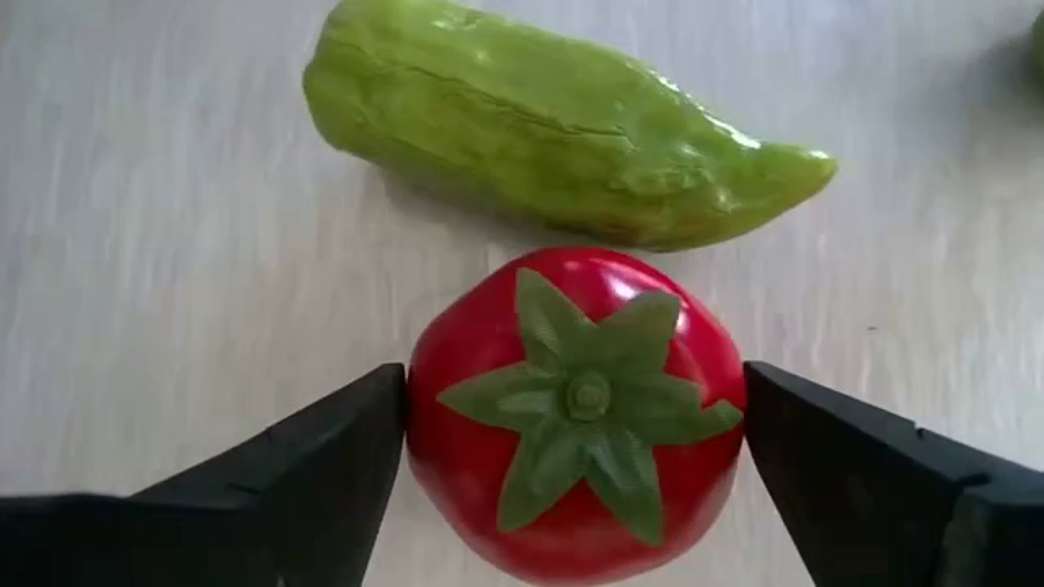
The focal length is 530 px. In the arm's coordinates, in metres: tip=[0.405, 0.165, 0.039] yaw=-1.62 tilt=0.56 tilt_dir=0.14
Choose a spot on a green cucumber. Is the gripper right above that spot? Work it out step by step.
Green cucumber: pixel (547, 132)
Where the gripper would land: (582, 384)
Error right in the picture ≈ -0.007 m
Error up in the picture ≈ 0.056 m
Picture right, in the arm's axes = (cos(yaw), sin(yaw)) = (cos(-1.62), sin(-1.62)) = (-0.049, -0.999)
Picture up, in the arm's axes = (-sin(yaw), cos(yaw)) = (0.999, -0.049)
Move = error right × picture right + error up × picture up = -0.007 × (-0.049, -0.999) + 0.056 × (0.999, -0.049) = (0.056, 0.004) m
Goal = tip + move = (0.405, 0.165) + (0.056, 0.004) = (0.461, 0.169) m
Length of the move = √(0.056² + 0.004²) = 0.056 m
Lined up (within 0.02 m)? 0.056 ≥ 0.02, so no
